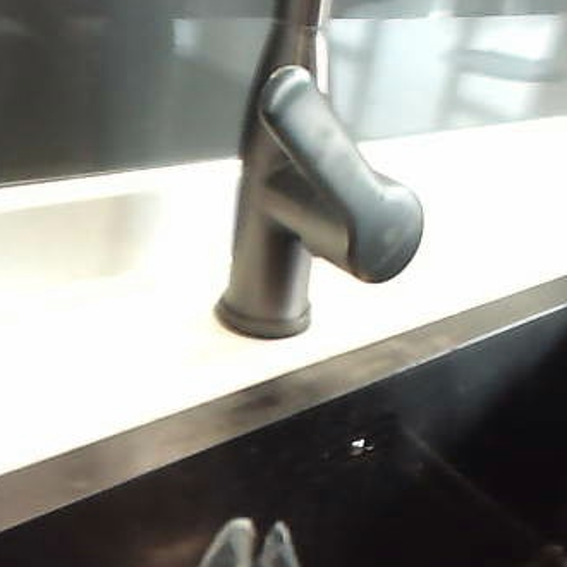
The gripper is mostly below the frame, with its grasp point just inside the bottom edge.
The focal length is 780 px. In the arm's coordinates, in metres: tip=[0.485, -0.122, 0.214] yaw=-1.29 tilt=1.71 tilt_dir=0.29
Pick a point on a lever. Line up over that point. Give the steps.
Lever: at (337, 182)
Going straight down, the gripper lands: below the picture
Offset right in the picture ≈ 0.009 m
Offset up in the picture ≈ 0.195 m
Picture right, in the arm's axes = (cos(yaw), sin(yaw)) = (cos(-1.29), sin(-1.29)) = (0.277, -0.961)
Picture up, in the arm's axes = (-sin(yaw), cos(yaw)) = (0.961, 0.277)
Move = offset right * picture right + offset up * picture up = 0.009 * (0.277, -0.961) + 0.195 * (0.961, 0.277) = (0.190, 0.045) m
New position = tip + move = (0.485, -0.122) + (0.190, 0.045) = (0.675, -0.077) m
Length of the move = sqrt(0.190^2 + 0.045^2) = 0.195 m
Lined up before the move (within 0.02 m)? 0.195 >= 0.02, so no
